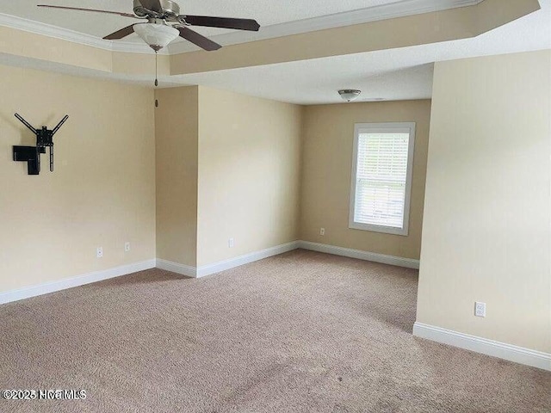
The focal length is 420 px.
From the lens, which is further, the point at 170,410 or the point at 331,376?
the point at 331,376

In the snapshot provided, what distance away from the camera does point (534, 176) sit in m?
3.00

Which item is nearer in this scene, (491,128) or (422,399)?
(422,399)

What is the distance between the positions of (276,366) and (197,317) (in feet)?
3.71

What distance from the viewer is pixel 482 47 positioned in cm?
290

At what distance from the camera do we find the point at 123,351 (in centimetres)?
317

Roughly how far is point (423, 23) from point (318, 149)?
372cm

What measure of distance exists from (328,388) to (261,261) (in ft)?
10.7

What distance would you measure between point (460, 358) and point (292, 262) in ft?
9.88

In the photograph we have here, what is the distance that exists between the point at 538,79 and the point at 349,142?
133 inches

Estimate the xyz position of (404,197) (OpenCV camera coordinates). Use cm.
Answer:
(179, -13, 584)

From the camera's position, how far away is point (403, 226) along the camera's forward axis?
5.88 meters

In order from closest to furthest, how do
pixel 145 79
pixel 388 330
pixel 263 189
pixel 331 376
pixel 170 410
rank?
1. pixel 170 410
2. pixel 331 376
3. pixel 388 330
4. pixel 145 79
5. pixel 263 189

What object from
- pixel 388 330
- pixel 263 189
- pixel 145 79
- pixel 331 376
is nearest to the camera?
pixel 331 376

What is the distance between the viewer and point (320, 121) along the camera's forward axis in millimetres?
6496

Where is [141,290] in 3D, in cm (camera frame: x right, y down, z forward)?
(-146, 92, 458)

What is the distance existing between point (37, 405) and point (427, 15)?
3.50m

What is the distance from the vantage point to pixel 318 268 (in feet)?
18.6

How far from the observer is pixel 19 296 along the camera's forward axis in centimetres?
419

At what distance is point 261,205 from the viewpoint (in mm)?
6016

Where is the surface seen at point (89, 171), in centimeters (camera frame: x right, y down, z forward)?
(-207, -39, 469)

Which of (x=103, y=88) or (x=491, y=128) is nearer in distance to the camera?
(x=491, y=128)

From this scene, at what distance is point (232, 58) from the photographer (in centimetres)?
388
